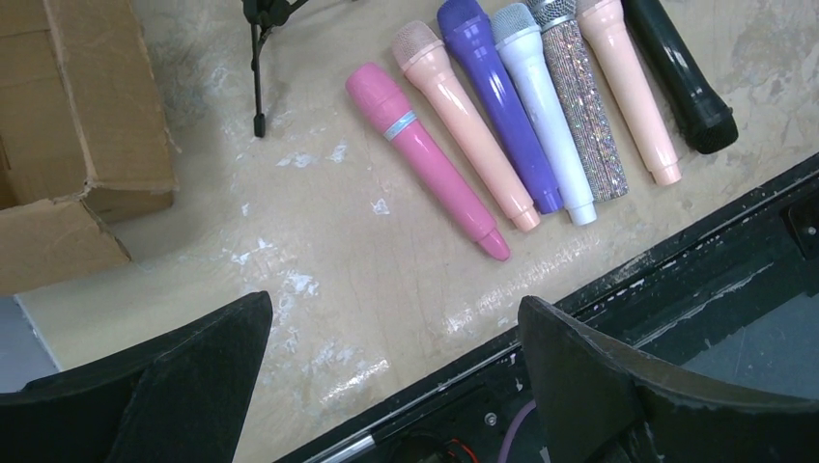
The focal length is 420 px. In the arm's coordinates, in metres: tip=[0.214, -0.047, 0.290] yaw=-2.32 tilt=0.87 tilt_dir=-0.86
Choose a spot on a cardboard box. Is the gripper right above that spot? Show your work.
Cardboard box: at (103, 95)
Where the gripper would land: (370, 263)
Error right in the picture ≈ -0.187 m
Error up in the picture ≈ 0.120 m
Picture right, in the arm's axes = (cos(yaw), sin(yaw)) = (cos(-2.32), sin(-2.32)) = (-0.681, -0.732)
Picture up, in the arm's axes = (-sin(yaw), cos(yaw)) = (0.732, -0.681)
Move = error right × picture right + error up × picture up = -0.187 × (-0.681, -0.732) + 0.120 × (0.732, -0.681) = (0.215, 0.055) m
Goal = tip + move = (0.214, -0.047) + (0.215, 0.055) = (0.429, 0.008) m
Distance to move = √(0.215² + 0.055²) = 0.222 m
Lined up (within 0.02 m)? 0.222 ≥ 0.02, so no
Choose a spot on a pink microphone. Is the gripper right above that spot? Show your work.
Pink microphone: at (380, 98)
Where the gripper would land: (370, 263)
Error right in the picture ≈ 0.006 m
Error up in the picture ≈ 0.154 m
Picture right, in the arm's axes = (cos(yaw), sin(yaw)) = (cos(-2.32), sin(-2.32)) = (-0.681, -0.732)
Picture up, in the arm's axes = (-sin(yaw), cos(yaw)) = (0.732, -0.681)
Move = error right × picture right + error up × picture up = 0.006 × (-0.681, -0.732) + 0.154 × (0.732, -0.681) = (0.109, -0.109) m
Goal = tip + move = (0.214, -0.047) + (0.109, -0.109) = (0.323, -0.156) m
Distance to move = √(0.109² + (-0.109)²) = 0.154 m
Lined up (within 0.02 m)? 0.154 ≥ 0.02, so no
